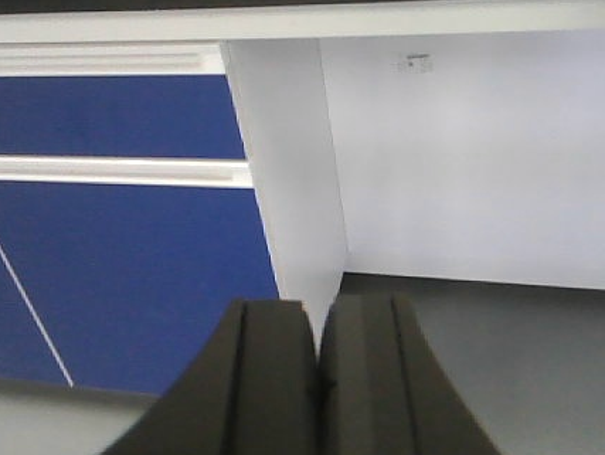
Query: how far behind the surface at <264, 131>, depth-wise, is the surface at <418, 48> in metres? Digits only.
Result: 0.184
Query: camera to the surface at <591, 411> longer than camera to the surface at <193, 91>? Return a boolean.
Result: true
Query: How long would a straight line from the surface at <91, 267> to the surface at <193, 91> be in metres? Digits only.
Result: 0.345
